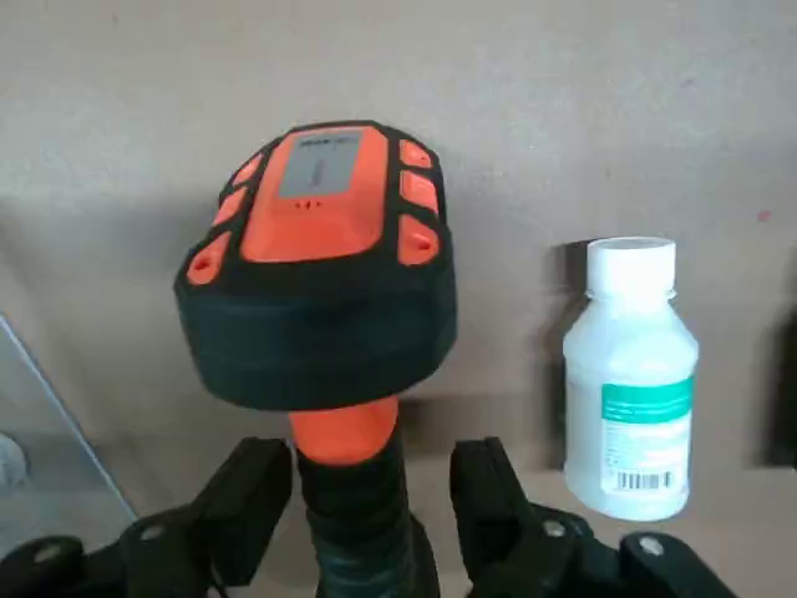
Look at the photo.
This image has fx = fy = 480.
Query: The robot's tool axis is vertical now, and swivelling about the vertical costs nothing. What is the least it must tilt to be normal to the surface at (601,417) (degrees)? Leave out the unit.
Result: 44
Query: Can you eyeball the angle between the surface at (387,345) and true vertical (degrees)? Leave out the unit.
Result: 76
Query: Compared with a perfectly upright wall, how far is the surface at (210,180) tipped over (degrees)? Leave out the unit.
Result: 90
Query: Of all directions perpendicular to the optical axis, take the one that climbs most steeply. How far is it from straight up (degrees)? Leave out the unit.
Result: 75
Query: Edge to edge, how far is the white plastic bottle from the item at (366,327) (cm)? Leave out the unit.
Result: 5.5
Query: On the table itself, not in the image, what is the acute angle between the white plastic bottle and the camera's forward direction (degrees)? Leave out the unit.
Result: 1
